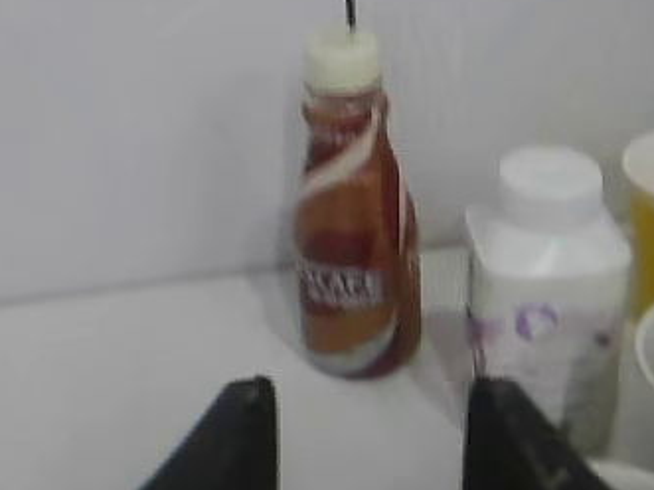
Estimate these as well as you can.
Question: If the brown coffee bottle near [356, 238] is handed over to where the white bottle near [550, 253] sits, which way does it travel in the image, left or right?
Answer: right

Question: Would shifting the white bottle near [550, 253] a little to the left in the picture bring it closer to the brown coffee bottle near [356, 238] there?
Answer: yes

